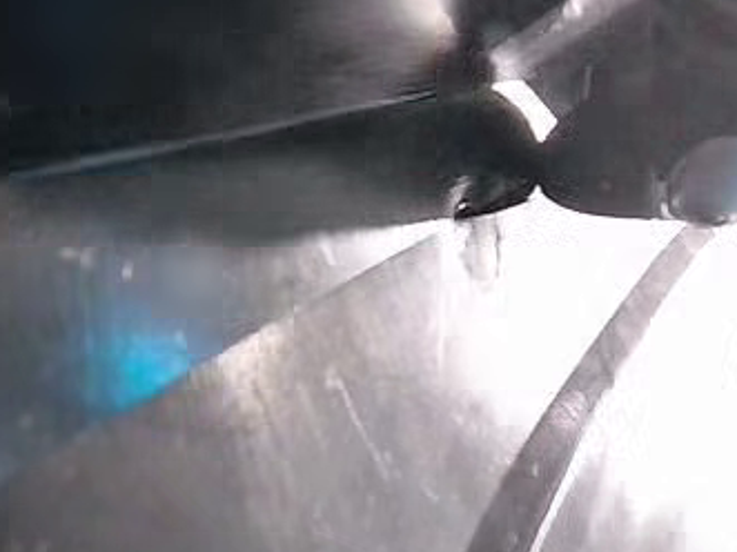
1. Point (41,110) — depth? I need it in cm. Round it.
The depth of point (41,110) is 5 cm.
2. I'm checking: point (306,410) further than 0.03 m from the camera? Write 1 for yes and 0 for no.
1
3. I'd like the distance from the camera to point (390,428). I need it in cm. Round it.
The distance from the camera to point (390,428) is 8 cm.
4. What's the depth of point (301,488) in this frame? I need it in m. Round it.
Point (301,488) has a depth from the camera of 0.07 m.
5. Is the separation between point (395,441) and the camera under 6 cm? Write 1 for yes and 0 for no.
0
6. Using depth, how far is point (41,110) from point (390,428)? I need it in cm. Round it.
A string stretched from point (41,110) to point (390,428) would measure 5 cm.
